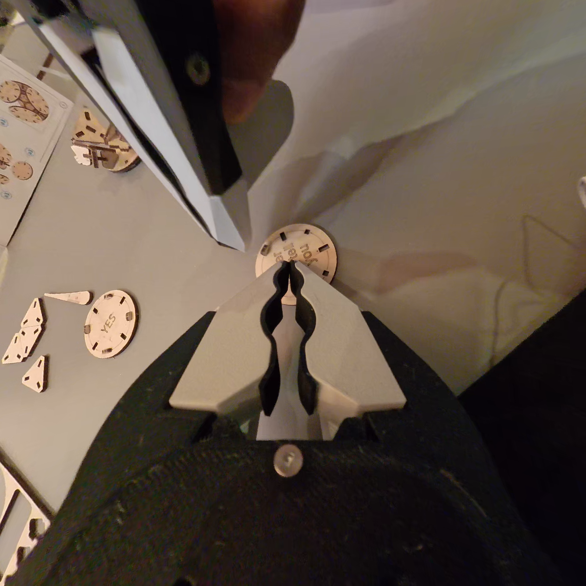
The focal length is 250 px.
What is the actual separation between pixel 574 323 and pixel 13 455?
371 millimetres

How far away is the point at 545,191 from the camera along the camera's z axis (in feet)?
0.401

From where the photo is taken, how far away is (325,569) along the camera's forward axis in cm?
3.8

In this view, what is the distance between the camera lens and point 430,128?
0.148m

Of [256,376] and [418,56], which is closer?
[256,376]

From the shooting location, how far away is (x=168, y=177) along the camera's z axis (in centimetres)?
10.3

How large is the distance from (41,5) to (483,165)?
18.6 centimetres

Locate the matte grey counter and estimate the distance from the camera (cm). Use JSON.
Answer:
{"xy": [95, 253], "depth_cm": 21.9}

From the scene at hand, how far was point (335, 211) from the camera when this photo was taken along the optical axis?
15.6 centimetres

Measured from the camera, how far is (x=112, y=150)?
0.221 m

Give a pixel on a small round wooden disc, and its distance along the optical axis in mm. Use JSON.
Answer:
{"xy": [312, 250], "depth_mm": 154}

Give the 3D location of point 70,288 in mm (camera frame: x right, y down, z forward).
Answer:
(-198, -4, 220)

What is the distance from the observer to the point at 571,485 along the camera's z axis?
0.284ft

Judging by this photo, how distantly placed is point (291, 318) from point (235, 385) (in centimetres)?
8.3

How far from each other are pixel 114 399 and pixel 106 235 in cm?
14.1

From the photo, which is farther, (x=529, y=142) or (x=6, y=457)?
(x=6, y=457)

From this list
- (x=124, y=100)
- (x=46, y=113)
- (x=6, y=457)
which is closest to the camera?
(x=124, y=100)

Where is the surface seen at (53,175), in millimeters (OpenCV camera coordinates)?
(-262, -129, 269)

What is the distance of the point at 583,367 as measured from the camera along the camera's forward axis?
97 mm
